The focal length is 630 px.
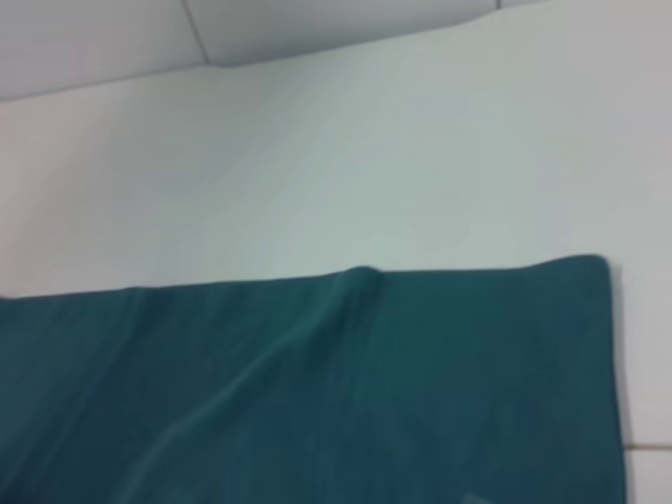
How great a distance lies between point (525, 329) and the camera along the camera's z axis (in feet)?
1.268

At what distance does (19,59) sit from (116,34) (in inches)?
7.09

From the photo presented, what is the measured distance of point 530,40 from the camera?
2.259 ft

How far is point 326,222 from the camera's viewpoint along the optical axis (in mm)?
533

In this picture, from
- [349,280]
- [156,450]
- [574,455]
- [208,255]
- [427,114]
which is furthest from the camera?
[427,114]

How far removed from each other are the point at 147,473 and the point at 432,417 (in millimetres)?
172

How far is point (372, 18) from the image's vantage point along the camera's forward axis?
799 millimetres

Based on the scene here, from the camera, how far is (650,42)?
2.029 feet

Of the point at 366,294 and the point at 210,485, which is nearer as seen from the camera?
the point at 210,485

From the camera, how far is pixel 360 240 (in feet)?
1.639

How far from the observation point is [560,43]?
26.16 inches

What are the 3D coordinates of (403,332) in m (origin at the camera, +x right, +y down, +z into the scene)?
(0.040, 0.050, 0.411)

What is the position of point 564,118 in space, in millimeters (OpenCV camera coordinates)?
(192, -118, 554)

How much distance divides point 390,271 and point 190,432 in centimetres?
17.4

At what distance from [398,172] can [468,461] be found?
0.291m

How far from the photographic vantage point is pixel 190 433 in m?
0.394

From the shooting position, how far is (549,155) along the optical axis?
0.518 meters

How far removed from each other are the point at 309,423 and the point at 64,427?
174 mm

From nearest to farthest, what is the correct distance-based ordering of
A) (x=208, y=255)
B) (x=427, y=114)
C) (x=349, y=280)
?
(x=349, y=280) → (x=208, y=255) → (x=427, y=114)

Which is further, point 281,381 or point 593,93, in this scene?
point 593,93

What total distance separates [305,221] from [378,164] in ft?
0.302

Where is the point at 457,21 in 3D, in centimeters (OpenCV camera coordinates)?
(14.0, -28.3, 77.7)
